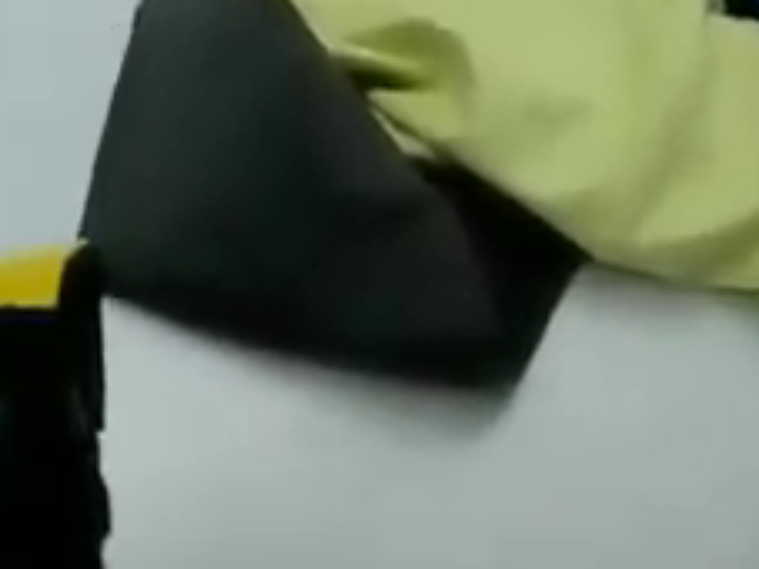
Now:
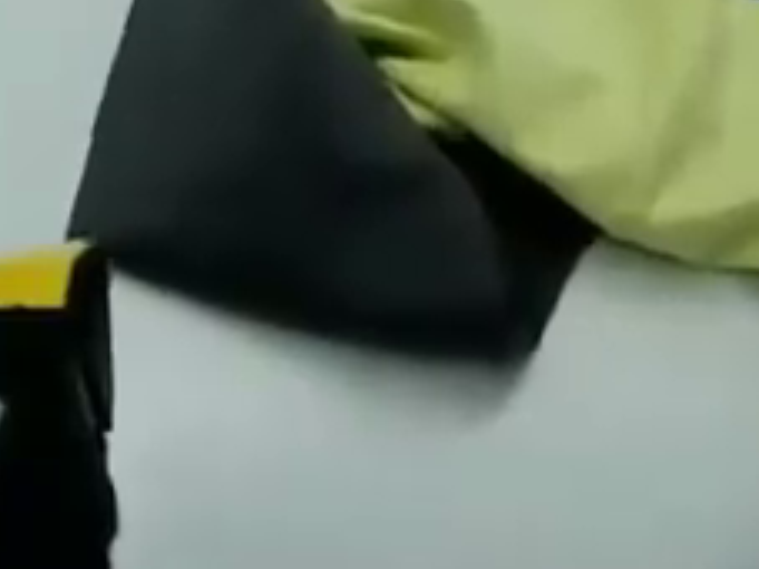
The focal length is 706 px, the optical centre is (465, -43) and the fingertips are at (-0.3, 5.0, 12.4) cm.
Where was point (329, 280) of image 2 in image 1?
[320, 308]
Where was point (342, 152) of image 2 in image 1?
[331, 184]
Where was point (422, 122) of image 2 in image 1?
[410, 152]
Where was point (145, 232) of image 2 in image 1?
[139, 264]
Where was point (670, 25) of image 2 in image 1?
[657, 49]
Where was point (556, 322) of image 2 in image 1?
[546, 345]
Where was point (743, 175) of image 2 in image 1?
[731, 196]
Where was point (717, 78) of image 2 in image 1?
[705, 101]
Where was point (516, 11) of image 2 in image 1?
[505, 40]
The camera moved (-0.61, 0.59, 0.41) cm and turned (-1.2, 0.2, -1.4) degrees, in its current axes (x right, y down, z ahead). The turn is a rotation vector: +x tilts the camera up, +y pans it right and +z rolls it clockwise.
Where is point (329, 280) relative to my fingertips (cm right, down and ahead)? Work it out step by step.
Match in image 1: (320, 308)
Lens distortion: too large to triangulate
Depth: about 16.1 cm
Right of the camera: about -3.4 cm
Down from the camera: about 8.1 cm
From the fingertips = (right, down, depth) - fingertips = (-3.4, 8.1, 16.1) - (-0.3, 5.0, 12.4) = (-3.1, 3.1, 3.7) cm
Between the fingers? no
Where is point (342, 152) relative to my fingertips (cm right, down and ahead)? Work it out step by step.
Match in image 1: (331, 184)
Lens distortion: too large to triangulate
Depth: about 18.0 cm
Right of the camera: about -3.3 cm
Down from the camera: about 5.1 cm
From the fingertips = (right, down, depth) - fingertips = (-3.3, 5.1, 18.0) - (-0.3, 5.0, 12.4) = (-3.0, 0.1, 5.6) cm
Between the fingers? no
